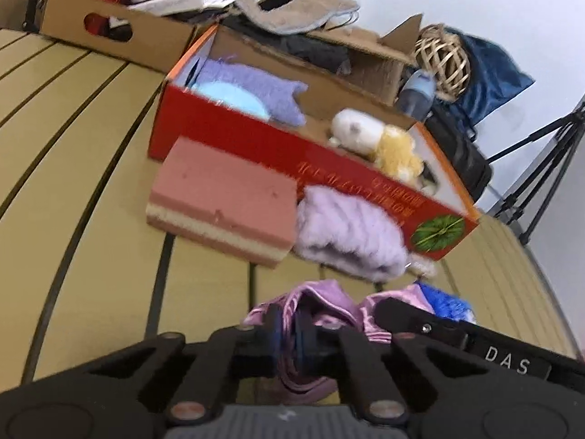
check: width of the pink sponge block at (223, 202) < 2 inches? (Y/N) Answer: N
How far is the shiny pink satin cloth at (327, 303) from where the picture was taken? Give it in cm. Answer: Roughly 15.7 centimetres
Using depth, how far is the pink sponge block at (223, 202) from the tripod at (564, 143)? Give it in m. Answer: Roughly 1.126 metres
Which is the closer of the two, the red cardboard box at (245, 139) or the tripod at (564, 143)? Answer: The red cardboard box
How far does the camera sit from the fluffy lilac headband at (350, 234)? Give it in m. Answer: Roughly 0.247 metres
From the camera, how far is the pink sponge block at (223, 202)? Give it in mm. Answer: Roughly 218 millimetres
